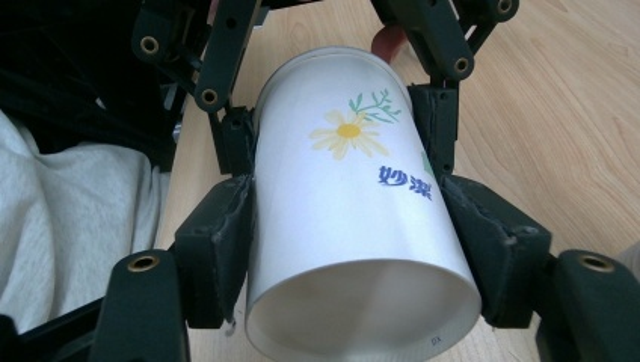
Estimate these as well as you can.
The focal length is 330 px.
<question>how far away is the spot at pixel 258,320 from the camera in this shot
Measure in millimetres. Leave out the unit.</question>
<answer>72</answer>
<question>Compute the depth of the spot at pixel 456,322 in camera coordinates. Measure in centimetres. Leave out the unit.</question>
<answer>7.4</answer>
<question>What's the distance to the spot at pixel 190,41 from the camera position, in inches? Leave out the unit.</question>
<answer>4.4</answer>
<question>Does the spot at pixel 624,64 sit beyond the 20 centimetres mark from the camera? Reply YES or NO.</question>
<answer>YES.</answer>
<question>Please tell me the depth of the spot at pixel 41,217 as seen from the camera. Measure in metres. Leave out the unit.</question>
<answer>0.179</answer>
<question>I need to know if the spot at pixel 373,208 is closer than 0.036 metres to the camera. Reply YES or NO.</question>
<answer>NO.</answer>
